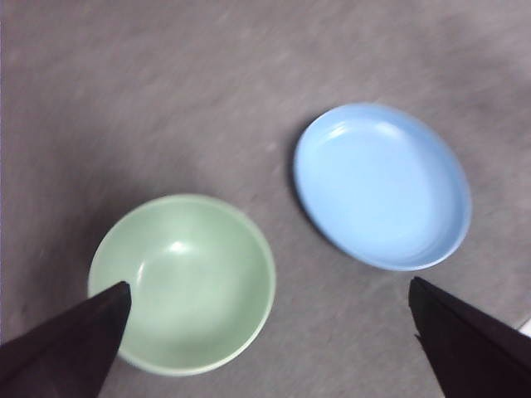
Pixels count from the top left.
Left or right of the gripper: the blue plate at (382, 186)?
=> right
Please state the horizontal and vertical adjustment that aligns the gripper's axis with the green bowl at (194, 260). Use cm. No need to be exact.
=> left: 7; down: 11
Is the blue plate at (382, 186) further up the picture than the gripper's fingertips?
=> yes
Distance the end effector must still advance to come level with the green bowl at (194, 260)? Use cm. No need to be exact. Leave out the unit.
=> 21
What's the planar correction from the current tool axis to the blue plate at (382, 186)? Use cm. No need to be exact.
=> right: 13; down: 7
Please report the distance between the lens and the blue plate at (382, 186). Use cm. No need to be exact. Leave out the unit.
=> 43
